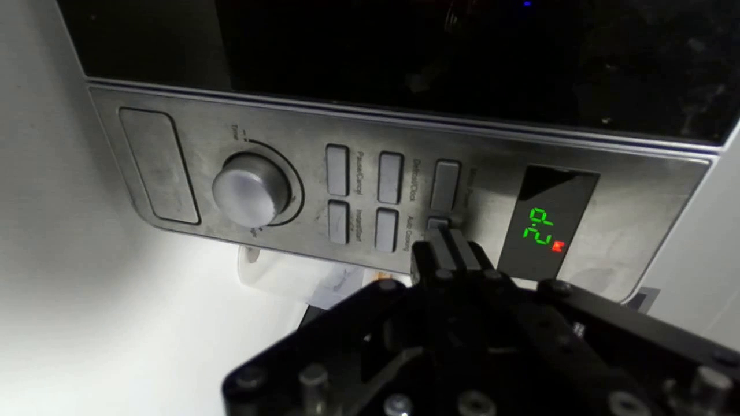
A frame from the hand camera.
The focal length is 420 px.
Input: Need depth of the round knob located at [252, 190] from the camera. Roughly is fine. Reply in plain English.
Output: Depth: 17 cm.
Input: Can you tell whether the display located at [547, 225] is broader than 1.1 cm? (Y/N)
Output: Y.
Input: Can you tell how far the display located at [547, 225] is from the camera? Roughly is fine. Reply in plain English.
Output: Close to 16 cm.
